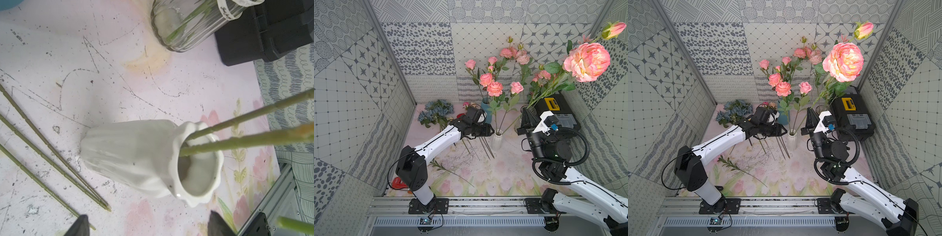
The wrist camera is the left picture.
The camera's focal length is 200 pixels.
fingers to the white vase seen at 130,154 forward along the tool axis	2.4in
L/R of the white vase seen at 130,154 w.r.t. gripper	Left
